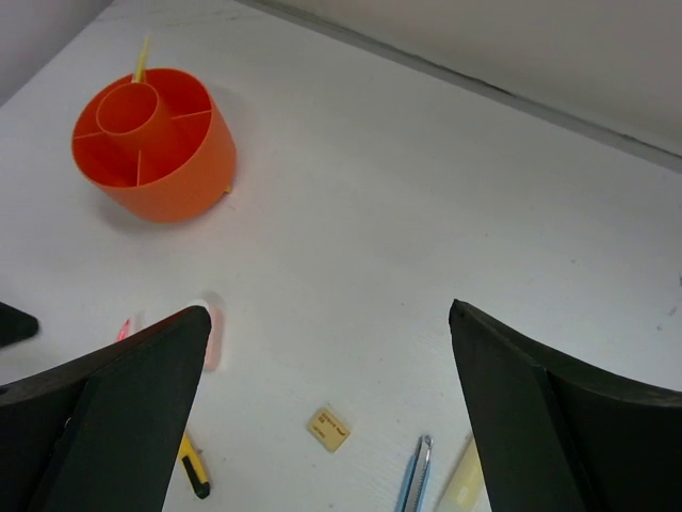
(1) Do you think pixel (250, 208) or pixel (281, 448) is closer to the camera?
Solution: pixel (281, 448)
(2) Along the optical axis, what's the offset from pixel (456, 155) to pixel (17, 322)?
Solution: roughly -8.6 in
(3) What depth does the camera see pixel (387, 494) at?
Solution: roughly 14.0 in
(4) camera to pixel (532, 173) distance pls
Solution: roughly 17.9 in
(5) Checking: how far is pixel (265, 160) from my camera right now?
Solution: roughly 19.7 in
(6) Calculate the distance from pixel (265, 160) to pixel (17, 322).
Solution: roughly 12.2 in
